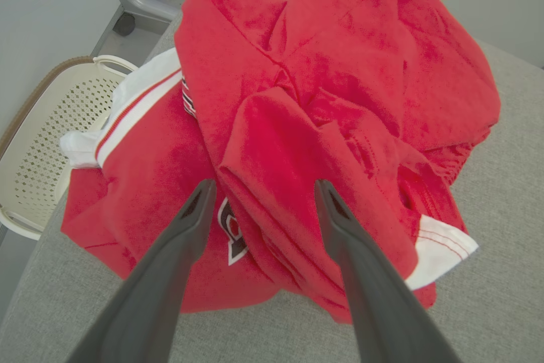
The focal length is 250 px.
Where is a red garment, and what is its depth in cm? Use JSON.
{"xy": [337, 76], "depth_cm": 13.3}
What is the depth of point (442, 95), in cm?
16.3
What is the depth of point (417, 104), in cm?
16.0
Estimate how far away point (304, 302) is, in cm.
16.4
